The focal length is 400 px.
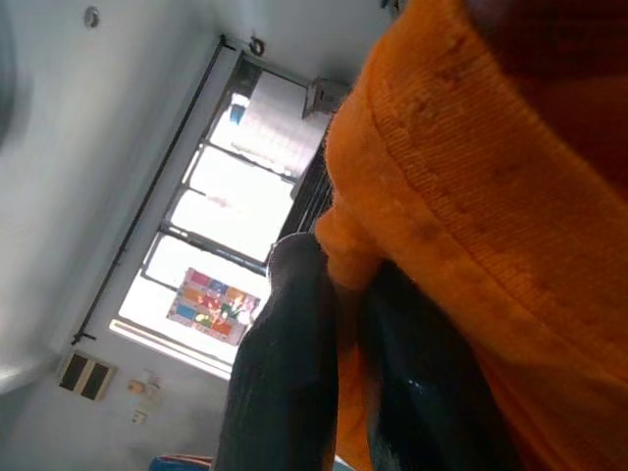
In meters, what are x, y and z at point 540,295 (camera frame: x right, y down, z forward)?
(0.030, 0.008, 0.053)

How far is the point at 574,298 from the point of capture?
0.053 m

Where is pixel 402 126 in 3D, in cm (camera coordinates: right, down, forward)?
(1.1, -1.4, 5.3)

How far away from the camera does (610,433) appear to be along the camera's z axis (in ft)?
0.204

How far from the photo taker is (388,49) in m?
0.054

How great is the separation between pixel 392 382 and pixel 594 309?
29 mm

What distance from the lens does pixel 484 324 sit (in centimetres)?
5.8

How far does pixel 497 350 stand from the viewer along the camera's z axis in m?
0.060

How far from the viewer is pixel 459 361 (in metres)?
0.059

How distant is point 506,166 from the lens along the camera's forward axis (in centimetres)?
5.3

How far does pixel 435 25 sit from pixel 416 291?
0.040m

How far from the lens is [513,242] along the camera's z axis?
0.176 ft

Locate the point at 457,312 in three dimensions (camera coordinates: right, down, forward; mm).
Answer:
(21, 12, 60)

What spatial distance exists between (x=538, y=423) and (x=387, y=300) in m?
0.035

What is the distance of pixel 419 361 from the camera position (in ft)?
0.194

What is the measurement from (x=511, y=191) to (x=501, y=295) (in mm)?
14

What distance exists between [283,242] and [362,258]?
2.5 cm

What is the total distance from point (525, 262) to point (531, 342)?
12 millimetres
